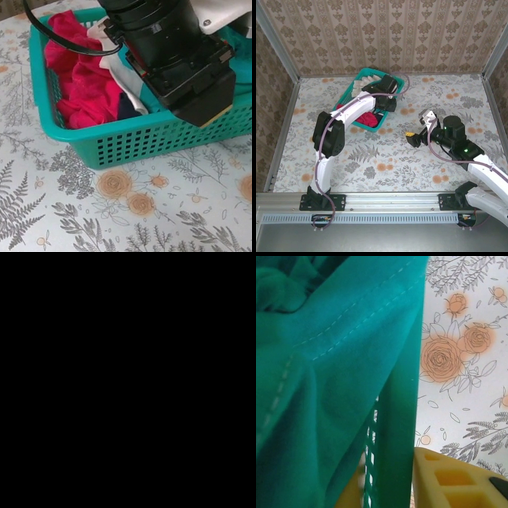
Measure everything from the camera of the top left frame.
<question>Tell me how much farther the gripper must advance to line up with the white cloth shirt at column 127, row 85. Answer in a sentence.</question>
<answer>Along the gripper's pointing direction, the white cloth shirt at column 127, row 85 lies ahead of the fingertips by 0.234 meters.</answer>
